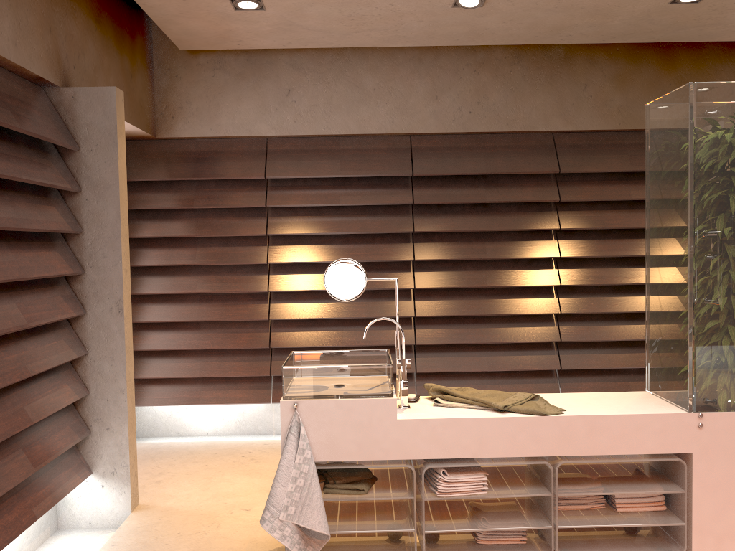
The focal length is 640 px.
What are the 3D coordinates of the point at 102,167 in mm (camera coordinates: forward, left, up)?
(2945, 1227, 500)

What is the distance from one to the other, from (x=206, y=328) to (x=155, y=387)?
0.53m

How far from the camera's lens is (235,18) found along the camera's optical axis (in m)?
3.47

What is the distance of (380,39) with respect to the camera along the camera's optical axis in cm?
387

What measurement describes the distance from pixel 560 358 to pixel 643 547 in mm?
1981

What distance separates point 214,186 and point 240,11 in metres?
1.27

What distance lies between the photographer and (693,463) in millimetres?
2348

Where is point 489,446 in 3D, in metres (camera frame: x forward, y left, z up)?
(2.34, -0.45, -0.63)

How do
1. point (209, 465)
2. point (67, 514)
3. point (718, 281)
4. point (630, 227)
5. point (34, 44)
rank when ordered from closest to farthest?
point (718, 281), point (34, 44), point (67, 514), point (209, 465), point (630, 227)

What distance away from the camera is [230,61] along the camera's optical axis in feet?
14.0

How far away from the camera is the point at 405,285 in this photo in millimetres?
4273

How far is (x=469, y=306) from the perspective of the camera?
14.1 feet

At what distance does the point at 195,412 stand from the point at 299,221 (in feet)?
5.04

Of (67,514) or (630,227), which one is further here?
(630,227)

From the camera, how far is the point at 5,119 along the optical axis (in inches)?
91.8

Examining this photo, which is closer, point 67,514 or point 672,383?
point 672,383

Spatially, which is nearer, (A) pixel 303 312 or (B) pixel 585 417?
(B) pixel 585 417

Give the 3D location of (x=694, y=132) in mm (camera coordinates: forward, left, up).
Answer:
(2293, -1178, 516)

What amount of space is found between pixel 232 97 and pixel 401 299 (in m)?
1.77

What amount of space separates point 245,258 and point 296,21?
1542 millimetres

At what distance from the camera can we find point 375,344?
4.28 m

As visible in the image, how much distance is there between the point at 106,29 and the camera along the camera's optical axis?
347 cm

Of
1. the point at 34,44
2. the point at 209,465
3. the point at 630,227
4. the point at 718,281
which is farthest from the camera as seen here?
the point at 630,227
